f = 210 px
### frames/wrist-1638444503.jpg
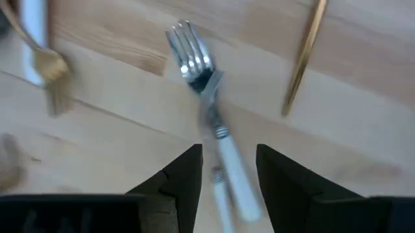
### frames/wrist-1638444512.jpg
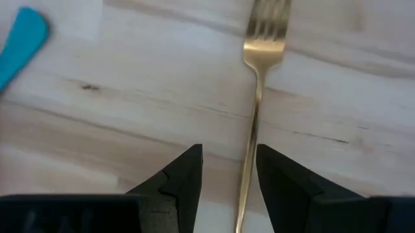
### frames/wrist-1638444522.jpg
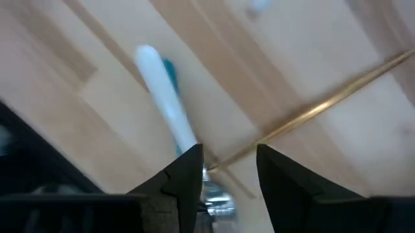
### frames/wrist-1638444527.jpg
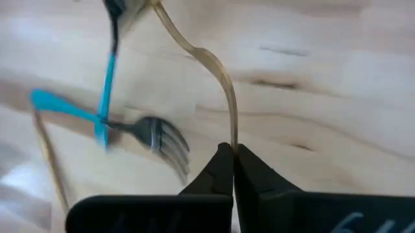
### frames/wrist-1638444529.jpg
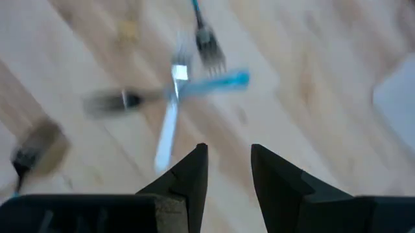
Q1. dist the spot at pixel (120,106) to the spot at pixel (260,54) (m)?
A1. About 0.194 m

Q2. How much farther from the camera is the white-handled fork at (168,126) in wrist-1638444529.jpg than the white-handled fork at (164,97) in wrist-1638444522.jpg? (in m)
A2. 0.121 m

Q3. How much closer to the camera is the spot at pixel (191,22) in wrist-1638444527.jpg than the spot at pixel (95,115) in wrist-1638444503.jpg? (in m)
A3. 0.034 m

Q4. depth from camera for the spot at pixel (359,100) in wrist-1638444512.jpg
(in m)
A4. About 0.133 m

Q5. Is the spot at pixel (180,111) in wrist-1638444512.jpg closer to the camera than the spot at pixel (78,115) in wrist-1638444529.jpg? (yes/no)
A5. Yes

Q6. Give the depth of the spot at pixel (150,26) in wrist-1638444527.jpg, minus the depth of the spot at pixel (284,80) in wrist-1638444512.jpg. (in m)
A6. 0.023 m

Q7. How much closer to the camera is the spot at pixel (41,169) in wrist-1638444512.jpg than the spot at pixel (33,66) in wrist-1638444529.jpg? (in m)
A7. 0.105 m

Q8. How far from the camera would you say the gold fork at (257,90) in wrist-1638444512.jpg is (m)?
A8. About 0.134 m

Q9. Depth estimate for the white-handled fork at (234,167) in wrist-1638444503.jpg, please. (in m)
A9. About 0.175 m

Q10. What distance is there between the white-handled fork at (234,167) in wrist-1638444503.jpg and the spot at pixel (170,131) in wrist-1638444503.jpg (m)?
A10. About 0.061 m

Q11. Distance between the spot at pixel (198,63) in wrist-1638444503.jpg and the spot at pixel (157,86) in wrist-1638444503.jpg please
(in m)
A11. About 0.037 m

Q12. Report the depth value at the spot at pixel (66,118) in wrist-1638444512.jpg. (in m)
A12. About 0.144 m

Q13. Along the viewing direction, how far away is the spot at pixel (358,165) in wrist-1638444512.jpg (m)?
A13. About 0.142 m

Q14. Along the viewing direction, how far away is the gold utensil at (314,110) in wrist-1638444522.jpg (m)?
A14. About 0.147 m

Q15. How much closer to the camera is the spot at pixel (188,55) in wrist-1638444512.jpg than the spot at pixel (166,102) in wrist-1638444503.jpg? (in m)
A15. 0.034 m

